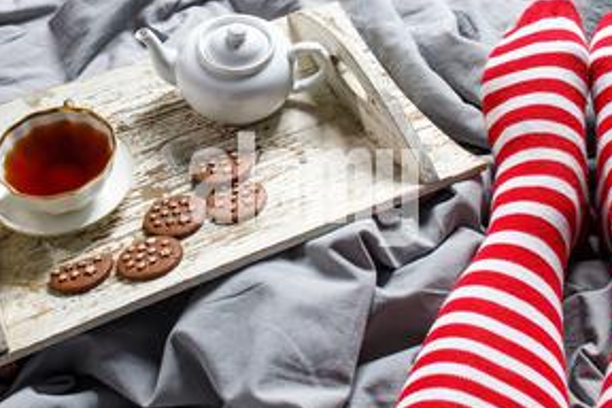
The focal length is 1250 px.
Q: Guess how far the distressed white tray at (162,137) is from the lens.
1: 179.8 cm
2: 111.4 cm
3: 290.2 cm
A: 2: 111.4 cm
